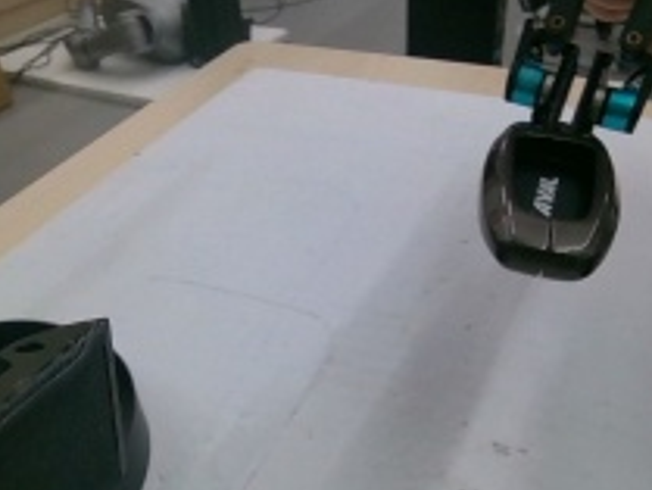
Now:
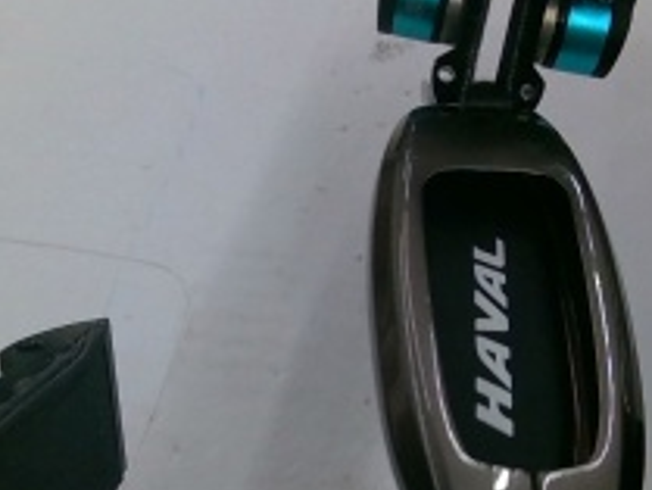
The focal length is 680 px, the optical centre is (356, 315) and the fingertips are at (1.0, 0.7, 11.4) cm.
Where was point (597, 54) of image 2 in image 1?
[626, 118]
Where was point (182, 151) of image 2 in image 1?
[338, 242]
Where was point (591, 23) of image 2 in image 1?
[623, 101]
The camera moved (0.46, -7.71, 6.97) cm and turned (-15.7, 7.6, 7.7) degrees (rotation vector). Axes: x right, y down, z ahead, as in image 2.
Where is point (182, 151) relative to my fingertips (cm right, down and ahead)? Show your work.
Match in image 1: (338, 242)
Lens distortion: small
Corrected for the turn = (338, 242) rotated by (15.7, -7.6, -7.7) degrees = (218, 50)
Disparity in y = 50 - 151 = -101 px
Pixels from centre = 50 - 315 = -265 px
Depth = (focal length * move down - pixels from centre * move ahead) / disparity = (680 * (-7.71) - (-265) * 6.97) / (-101) = (-5242.8 - (-1847.05)) / (-101) = -3395.75 / (-101) = 33.6 cm
Right of the camera = (x - centre x) * depth / focal length = (182 - 356) * 33.6 / 680 = -8.6 cm
Down from the camera = (y - centre y) * depth / focal length = (151 - 315) * 33.6 / 680 = -8.1 cm
From the fingertips = (right, down, depth) - fingertips = (-8.6, -8.1, 33.6) - (1.0, 0.7, 11.4) = (-9.6, -8.8, 22.2) cm
If I closed now, would that point be between the fingertips? no
